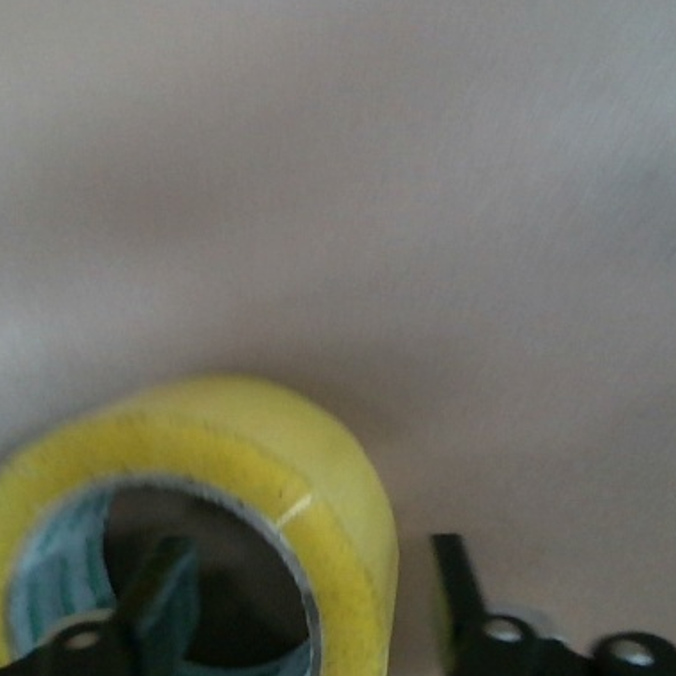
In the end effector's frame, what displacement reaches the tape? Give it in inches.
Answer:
Looks like 0.5 inches to the left, 1.3 inches up and 0.5 inches back.
